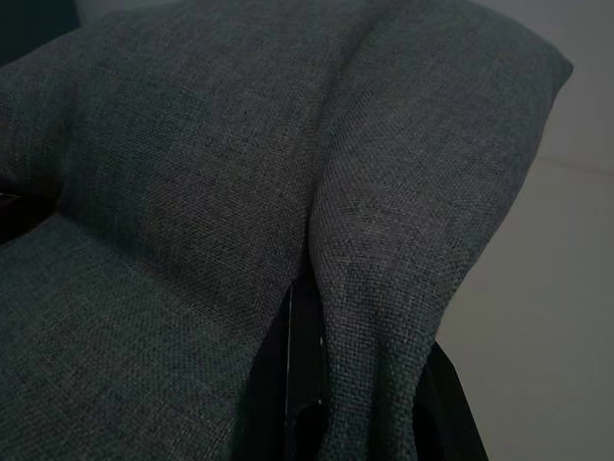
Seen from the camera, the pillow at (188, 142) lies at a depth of 11.2 cm.
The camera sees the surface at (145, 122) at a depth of 11.9 cm.
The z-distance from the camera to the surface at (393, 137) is 10.1 cm.
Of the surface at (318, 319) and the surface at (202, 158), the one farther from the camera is the surface at (202, 158).
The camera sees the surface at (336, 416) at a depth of 6.8 cm.
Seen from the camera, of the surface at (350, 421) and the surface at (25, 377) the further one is the surface at (25, 377).
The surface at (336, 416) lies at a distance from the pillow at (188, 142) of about 8.2 cm.
